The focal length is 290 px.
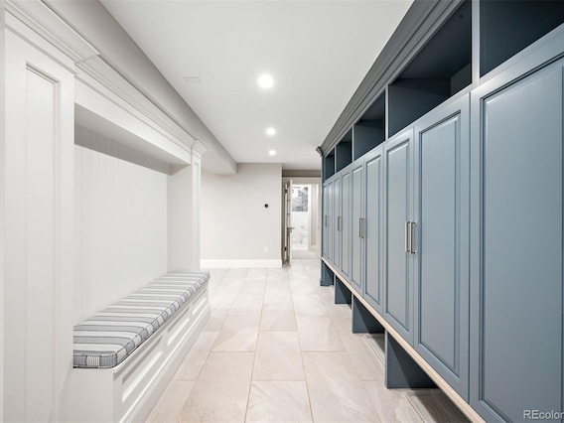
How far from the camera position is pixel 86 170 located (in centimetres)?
195

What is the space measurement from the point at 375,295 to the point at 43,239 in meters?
2.11

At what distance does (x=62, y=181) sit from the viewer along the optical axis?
128cm

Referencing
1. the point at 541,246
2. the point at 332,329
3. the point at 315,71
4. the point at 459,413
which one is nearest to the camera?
the point at 541,246

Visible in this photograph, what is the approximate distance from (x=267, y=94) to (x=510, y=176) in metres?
2.18

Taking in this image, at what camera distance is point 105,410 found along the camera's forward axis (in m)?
1.46

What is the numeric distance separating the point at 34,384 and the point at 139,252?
5.25ft

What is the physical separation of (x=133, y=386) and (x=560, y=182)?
85.0 inches

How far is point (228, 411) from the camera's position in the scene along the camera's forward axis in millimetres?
1885

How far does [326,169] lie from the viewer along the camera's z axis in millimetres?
5083

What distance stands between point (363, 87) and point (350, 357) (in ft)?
7.68

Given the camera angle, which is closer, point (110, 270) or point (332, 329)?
point (110, 270)

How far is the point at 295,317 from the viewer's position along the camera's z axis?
366 cm

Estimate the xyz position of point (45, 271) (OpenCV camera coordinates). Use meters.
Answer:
(-1.00, 0.25, 1.20)

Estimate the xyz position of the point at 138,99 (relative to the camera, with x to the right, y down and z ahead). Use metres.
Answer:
(-1.00, -0.78, 2.02)

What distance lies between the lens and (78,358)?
4.64 feet

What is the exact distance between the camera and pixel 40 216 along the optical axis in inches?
46.3

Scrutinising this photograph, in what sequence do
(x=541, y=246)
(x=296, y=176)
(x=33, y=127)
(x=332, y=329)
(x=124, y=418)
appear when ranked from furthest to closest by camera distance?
(x=296, y=176)
(x=332, y=329)
(x=124, y=418)
(x=33, y=127)
(x=541, y=246)

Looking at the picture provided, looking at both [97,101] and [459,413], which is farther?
[459,413]

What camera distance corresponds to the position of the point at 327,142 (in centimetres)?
454

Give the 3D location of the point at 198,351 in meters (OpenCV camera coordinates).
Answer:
(-0.79, 1.31, 2.74)

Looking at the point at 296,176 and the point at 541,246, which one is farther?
the point at 296,176

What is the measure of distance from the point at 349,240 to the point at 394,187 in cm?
131
